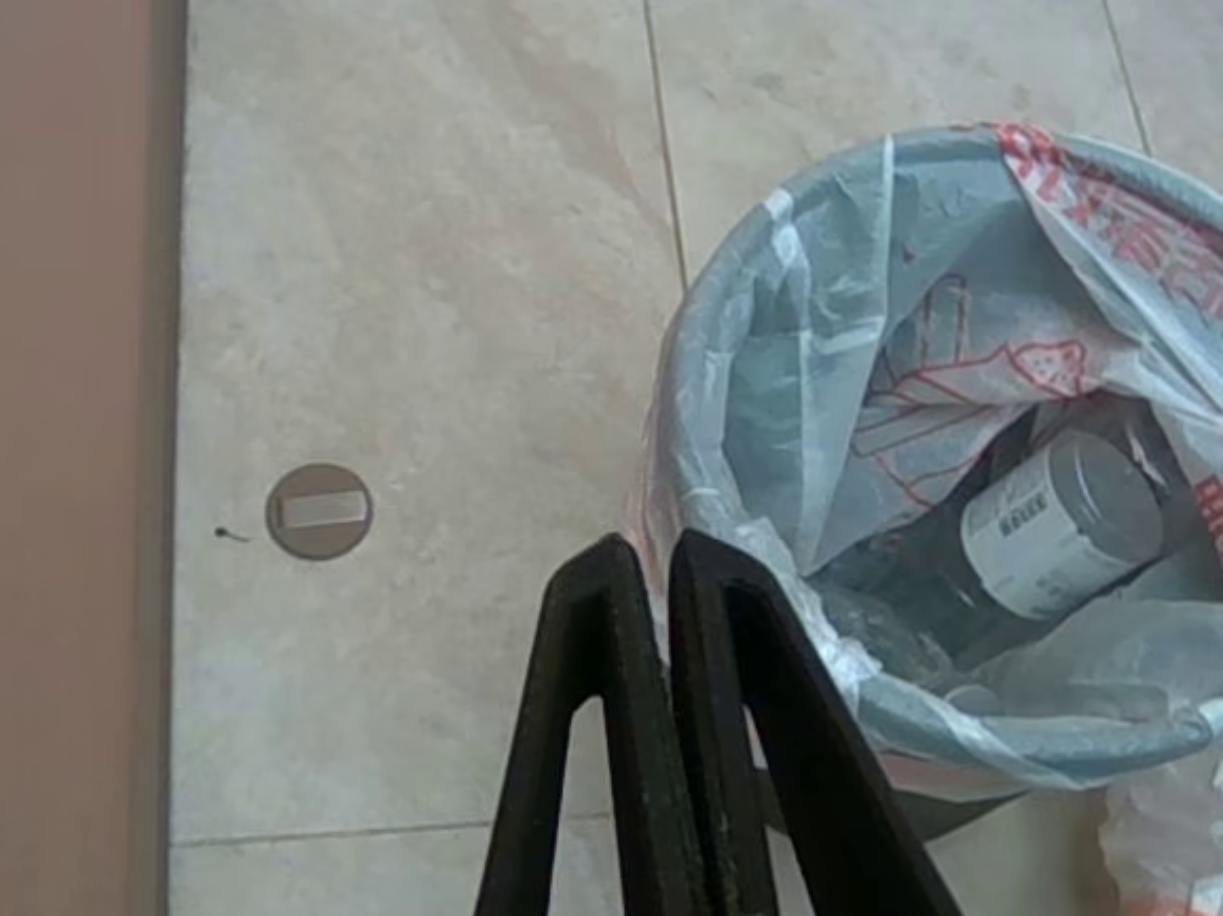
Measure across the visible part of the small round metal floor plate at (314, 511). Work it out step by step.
Real size ~ 5.8 cm
Edge pixels: (265, 511), (371, 511)
Apparent size = 371 - 265 = 106 px
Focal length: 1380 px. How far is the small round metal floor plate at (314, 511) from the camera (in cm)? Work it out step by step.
Depth = focal length * real size / apparent size = 1380 * 5.8 / 106 = 75.5 cm
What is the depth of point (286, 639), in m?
0.729
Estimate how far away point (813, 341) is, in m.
0.546
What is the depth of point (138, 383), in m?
0.716
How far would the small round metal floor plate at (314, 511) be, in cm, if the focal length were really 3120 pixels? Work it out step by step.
Depth = focal length * real size / apparent size = 3120 * 5.8 / 106 = 170.7 cm
